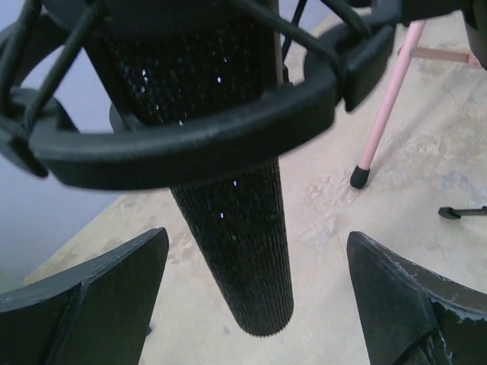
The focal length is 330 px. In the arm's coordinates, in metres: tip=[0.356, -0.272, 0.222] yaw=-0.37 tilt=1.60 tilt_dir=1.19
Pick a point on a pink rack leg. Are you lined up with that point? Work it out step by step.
Pink rack leg: at (391, 99)
Spot straight below the gripper: (346, 363)
Gap right in the picture: about 0.102 m
Gap up in the picture: about 0.219 m
Picture right, in the arm's axes = (cos(yaw), sin(yaw)) = (cos(-0.37), sin(-0.37)) = (0.932, -0.362)
Picture up, in the arm's axes = (-sin(yaw), cos(yaw)) = (0.362, 0.932)
Move = gap right * picture right + gap up * picture up = 0.102 * (0.932, -0.362) + 0.219 * (0.362, 0.932) = (0.174, 0.167) m
New position = tip + move = (0.356, -0.272) + (0.174, 0.167) = (0.530, -0.105) m
Distance to move = sqrt(0.174^2 + 0.167^2) = 0.241 m
Lined up (within 0.02 m)? 0.241 >= 0.02, so no
